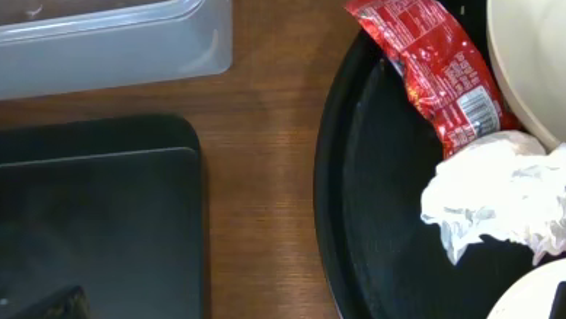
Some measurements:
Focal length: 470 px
From the viewpoint of this photo, the surface at <512, 10> is 27.8 cm away.
The camera is separated from the surface at <154, 83> by 32.3 cm.
The z-distance from the camera to the surface at <57, 216> is 30.6 cm.
Relative to the camera, the surface at <550, 79> sits at a depth of 27.9 cm.
The vector from the surface at <379, 139> to the surface at <403, 216> has a length of 4.9 cm.
The segment joining the surface at <154, 83> and the surface at <416, 82> has a length of 17.2 cm.
The distance from the camera to the surface at <379, 139> comes out to 28.7 cm.
